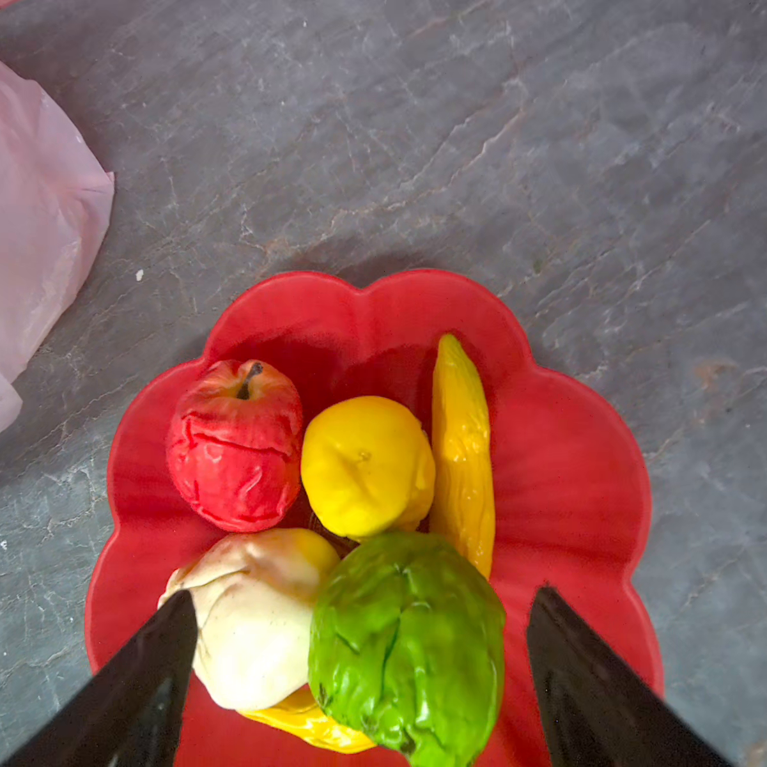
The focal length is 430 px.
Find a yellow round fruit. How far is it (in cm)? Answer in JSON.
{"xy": [364, 464], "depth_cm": 18.3}
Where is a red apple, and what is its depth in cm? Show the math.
Location: (238, 445)
Edge pixels: (166, 441), (300, 449)
Apparent size = sqrt((300 - 166)**2 + (449 - 441)**2) = 134 px
Real size ~ 5.7 cm
Distance = focal length * real size / apparent size = 430 * 5.7 / 134 = 18.3 cm
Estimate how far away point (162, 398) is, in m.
0.223
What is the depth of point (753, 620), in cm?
20.1
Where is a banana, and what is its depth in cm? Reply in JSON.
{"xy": [463, 451], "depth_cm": 20.1}
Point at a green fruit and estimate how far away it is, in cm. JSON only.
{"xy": [407, 638], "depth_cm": 13.8}
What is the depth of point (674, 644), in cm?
20.4
